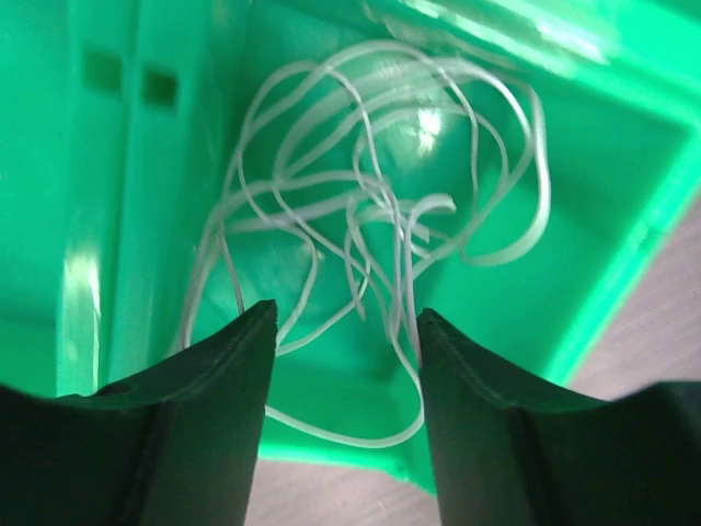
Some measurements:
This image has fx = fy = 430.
**Locate a green bin wall and estimate the distance from the camera (cm). It may not be in the frame, in which case answer null.**
(x=131, y=219), 8.5 cm

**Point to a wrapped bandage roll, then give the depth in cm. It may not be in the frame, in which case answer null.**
null

**is point (x=307, y=183) further away than 8 cm from cam
Reply YES or NO.**
YES

